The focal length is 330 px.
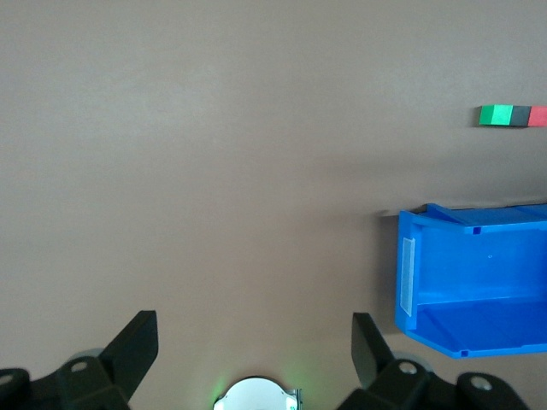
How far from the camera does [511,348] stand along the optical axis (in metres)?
0.580

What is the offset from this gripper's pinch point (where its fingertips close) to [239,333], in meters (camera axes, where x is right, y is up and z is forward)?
(-0.068, -0.208, 0.551)

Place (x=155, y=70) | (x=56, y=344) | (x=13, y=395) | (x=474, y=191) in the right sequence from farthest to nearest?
(x=56, y=344), (x=474, y=191), (x=155, y=70), (x=13, y=395)

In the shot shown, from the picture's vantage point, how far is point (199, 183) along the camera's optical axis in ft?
2.090

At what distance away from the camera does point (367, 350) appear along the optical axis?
0.124 m

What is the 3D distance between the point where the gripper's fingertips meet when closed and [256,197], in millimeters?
490

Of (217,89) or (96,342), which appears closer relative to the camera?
(217,89)

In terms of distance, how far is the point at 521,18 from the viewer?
1.912 ft

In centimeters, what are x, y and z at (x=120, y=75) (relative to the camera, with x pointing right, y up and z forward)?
(-27.7, 23.8, 58.8)

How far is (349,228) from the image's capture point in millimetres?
666

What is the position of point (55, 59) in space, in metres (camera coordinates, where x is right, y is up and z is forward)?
(-0.389, 0.263, 0.579)

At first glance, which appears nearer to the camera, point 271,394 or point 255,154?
point 255,154

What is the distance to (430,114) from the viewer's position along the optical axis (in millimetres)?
617

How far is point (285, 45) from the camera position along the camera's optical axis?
0.583 meters

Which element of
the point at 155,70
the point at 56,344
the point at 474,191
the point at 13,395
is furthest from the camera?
the point at 56,344

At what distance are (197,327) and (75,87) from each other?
52.4 cm

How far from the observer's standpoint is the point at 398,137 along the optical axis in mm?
626

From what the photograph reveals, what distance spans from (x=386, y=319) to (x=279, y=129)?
46.3 cm

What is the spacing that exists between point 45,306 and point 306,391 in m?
0.597

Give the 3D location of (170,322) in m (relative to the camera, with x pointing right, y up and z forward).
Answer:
(-0.225, -0.243, 0.704)

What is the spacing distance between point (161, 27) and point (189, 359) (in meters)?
0.665

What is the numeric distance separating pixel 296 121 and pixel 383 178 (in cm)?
20.1

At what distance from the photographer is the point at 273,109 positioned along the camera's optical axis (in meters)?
0.609

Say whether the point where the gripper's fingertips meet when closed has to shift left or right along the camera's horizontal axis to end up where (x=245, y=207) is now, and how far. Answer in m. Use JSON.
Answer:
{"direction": "left", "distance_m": 0.049}

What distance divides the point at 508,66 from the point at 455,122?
132 mm

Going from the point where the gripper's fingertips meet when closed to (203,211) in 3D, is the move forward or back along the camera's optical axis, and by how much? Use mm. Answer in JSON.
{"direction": "forward", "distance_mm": 486}

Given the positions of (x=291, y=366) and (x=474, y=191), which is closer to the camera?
(x=474, y=191)
